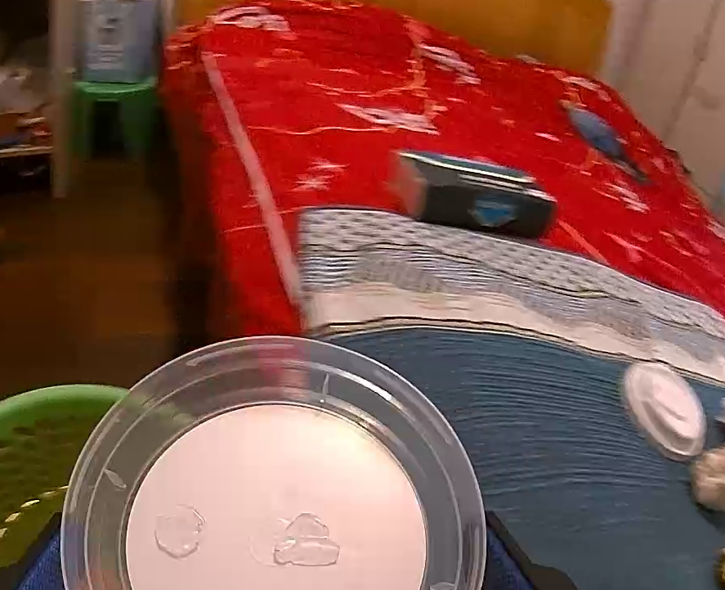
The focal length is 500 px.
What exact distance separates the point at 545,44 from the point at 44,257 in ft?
6.618

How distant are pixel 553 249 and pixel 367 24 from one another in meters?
1.071

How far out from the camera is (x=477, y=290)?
427 mm

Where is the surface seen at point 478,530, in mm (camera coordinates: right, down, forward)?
(28, 51, 102)

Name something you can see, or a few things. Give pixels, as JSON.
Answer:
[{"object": "round clear plastic container", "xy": [272, 536]}]

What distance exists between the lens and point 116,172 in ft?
4.739

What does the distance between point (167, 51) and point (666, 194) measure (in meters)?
1.459

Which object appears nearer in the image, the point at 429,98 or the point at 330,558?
the point at 330,558

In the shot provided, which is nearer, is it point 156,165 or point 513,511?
point 513,511

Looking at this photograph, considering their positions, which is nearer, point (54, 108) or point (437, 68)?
point (54, 108)

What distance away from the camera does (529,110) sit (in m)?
1.371

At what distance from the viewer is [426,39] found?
1.394 metres

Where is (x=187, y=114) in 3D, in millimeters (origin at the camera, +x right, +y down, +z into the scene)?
(-336, -378, 939)

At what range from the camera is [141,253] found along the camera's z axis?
1.164 m

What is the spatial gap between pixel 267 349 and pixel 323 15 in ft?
4.670

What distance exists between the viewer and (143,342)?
3.087 feet

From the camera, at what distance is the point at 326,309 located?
0.384 meters

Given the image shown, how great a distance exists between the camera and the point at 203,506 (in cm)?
9.9
